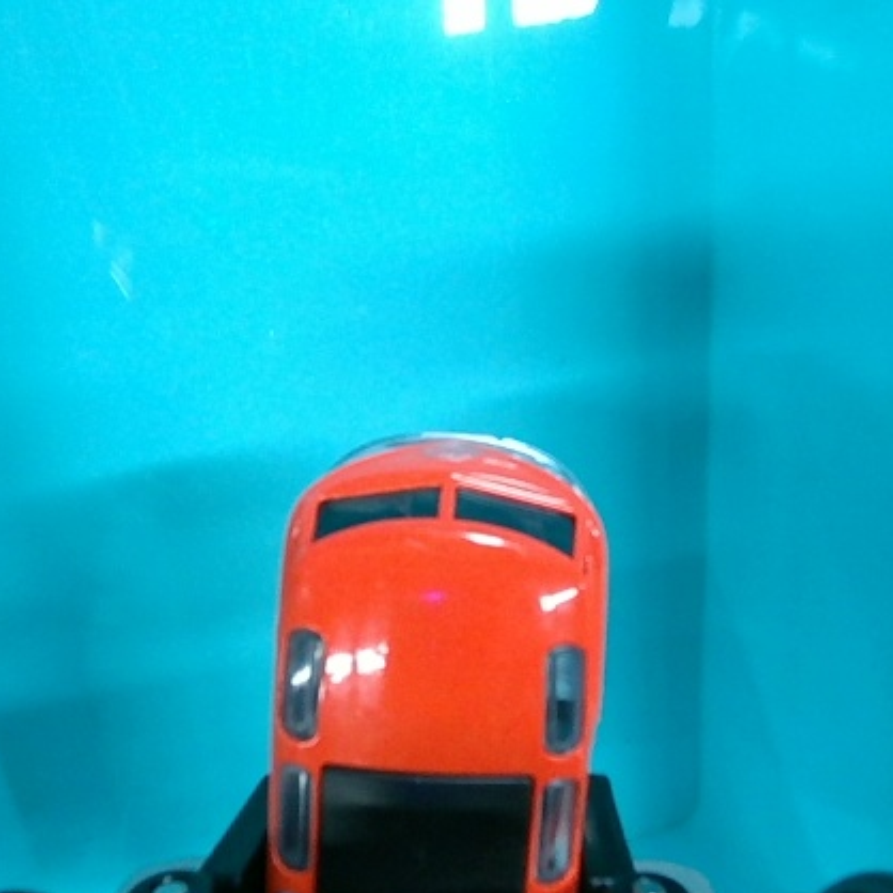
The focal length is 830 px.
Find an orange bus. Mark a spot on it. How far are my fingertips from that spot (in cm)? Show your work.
Where the fingertips would meet: at (437, 817), depth ≈ 16.4 cm
Orange bus: at (441, 618), depth ≈ 10.9 cm
Ahead = object depth - fingertip depth = 10.9 - 16.4 = -5.5 cm
Right of the fingertips ≈ 0.4 cm
Down from the fingertips ≈ -4.6 cm
Distance = √(ahead² + right² + down²) = √((-5.5)² + 0.4² + (-4.6)²) = 7.2 cm
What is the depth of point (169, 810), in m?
0.243
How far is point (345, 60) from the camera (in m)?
0.191
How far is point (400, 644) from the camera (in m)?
0.109
